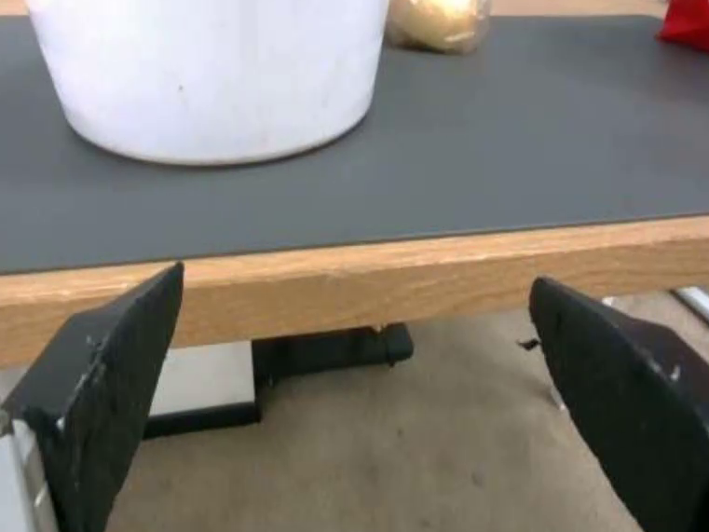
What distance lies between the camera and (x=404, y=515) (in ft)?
3.118

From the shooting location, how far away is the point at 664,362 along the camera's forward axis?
9.1 cm

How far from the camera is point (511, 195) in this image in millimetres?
236

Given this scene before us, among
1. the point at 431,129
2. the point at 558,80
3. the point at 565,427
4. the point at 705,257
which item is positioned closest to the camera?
the point at 705,257

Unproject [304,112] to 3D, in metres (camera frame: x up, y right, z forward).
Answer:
(0.059, -0.026, 0.235)

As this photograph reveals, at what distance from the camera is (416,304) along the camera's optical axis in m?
0.203

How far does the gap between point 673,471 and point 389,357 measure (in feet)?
3.860

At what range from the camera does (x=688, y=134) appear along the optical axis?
0.314 metres

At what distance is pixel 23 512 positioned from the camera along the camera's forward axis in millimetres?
61

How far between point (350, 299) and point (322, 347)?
1057mm

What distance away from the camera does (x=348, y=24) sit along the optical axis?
230 millimetres

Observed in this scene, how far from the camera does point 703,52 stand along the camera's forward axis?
0.487 meters

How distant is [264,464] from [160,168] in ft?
2.874

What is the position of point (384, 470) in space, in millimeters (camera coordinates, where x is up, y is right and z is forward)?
(-348, 66, 1023)

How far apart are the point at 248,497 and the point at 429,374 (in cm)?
54.9

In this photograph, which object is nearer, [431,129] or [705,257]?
[705,257]

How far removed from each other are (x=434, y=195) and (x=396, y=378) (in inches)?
40.83

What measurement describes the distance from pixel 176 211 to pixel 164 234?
0.048 ft

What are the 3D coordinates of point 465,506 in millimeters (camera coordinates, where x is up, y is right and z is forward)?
(-387, 236, 979)

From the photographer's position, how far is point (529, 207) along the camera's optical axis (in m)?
0.229

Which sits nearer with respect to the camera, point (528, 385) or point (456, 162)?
point (456, 162)

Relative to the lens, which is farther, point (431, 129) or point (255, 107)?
point (431, 129)

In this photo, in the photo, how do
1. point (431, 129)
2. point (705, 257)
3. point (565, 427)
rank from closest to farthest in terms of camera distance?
point (705, 257) → point (431, 129) → point (565, 427)
